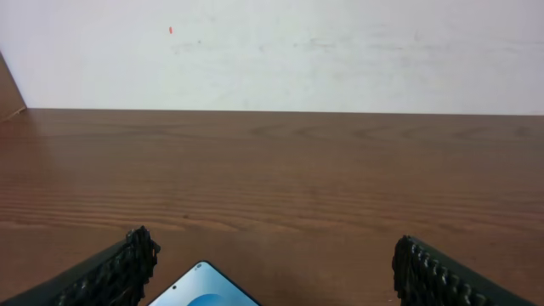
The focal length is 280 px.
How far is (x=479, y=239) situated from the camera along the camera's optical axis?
1.032 ft

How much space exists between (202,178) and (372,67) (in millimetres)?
412

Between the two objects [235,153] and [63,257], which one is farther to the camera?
[235,153]

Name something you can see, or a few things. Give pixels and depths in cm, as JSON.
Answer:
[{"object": "pale wall", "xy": [272, 51], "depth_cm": 55.6}]

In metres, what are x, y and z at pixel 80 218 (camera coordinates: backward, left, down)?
(-0.333, 0.237, 0.079)

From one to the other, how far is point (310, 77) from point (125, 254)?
550 mm

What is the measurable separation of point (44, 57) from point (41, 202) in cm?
37.6

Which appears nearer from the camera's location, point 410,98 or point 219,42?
point 219,42

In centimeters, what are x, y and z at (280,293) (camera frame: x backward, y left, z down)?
(-25.6, -0.6, 13.1)

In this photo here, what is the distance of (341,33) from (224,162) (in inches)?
13.41

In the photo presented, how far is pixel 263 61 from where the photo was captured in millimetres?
566

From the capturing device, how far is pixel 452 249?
0.302 metres

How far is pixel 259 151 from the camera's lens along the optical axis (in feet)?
1.553

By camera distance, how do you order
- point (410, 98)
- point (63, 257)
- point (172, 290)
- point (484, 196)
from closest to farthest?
point (172, 290) < point (63, 257) < point (484, 196) < point (410, 98)

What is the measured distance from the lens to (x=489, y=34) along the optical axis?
0.541 meters

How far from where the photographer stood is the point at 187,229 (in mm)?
321

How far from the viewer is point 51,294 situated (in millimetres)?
58

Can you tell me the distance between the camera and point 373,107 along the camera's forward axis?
0.618m
